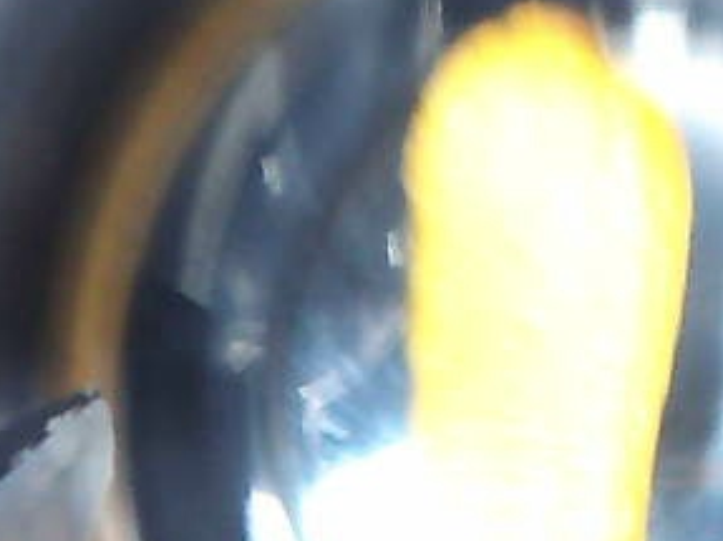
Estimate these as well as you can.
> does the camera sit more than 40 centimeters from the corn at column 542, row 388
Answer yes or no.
no
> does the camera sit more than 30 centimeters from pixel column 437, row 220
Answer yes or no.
no
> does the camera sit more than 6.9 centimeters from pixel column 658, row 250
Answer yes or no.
yes
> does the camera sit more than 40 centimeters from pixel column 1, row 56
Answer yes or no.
no
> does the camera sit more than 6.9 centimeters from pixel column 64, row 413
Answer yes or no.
yes
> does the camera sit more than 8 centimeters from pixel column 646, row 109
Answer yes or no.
yes
